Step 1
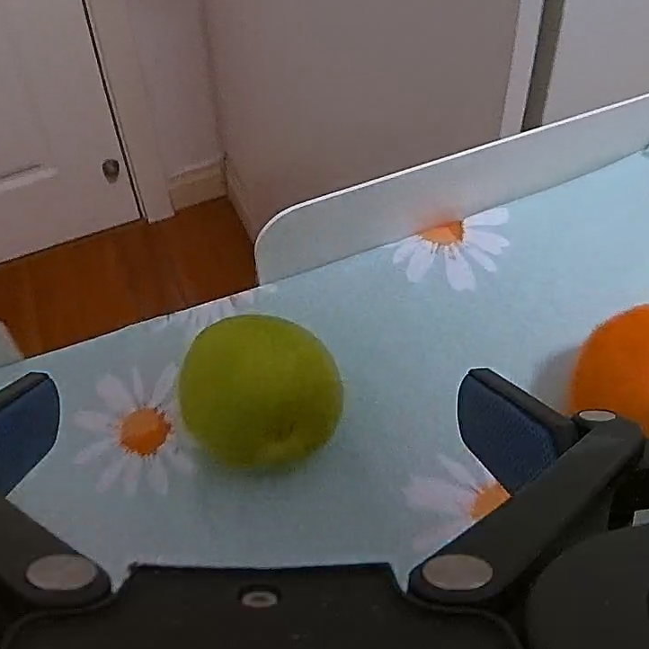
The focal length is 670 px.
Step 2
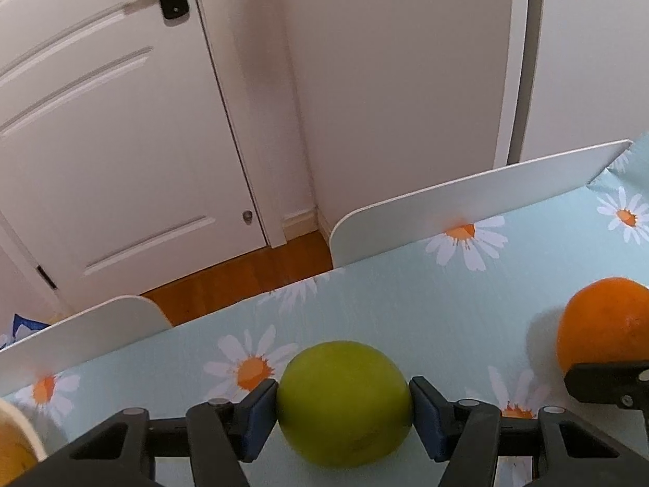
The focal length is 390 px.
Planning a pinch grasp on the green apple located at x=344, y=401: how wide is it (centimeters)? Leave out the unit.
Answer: 4.6
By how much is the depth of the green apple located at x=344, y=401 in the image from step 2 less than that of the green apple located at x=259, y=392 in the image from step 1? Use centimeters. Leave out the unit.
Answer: 7.4
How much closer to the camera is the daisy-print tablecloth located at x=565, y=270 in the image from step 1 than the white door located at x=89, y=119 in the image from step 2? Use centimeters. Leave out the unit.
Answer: 49.2
